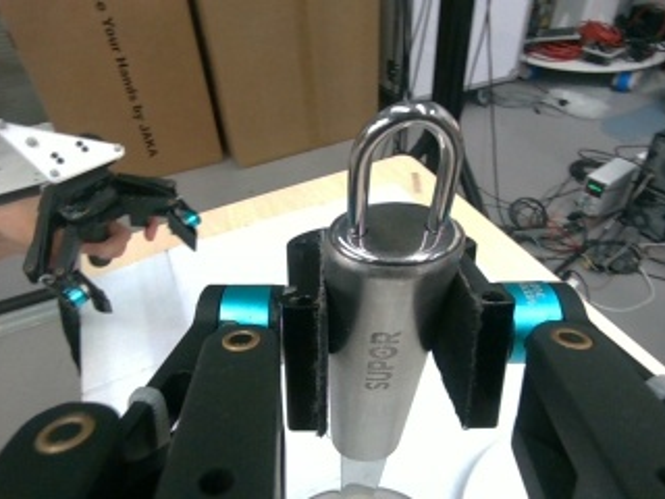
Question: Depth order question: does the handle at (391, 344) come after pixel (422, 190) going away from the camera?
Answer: Nope

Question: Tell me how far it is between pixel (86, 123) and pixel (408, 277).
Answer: 202.5 cm

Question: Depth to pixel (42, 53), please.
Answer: 157.6 cm

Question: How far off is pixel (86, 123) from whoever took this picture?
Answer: 177.6 cm

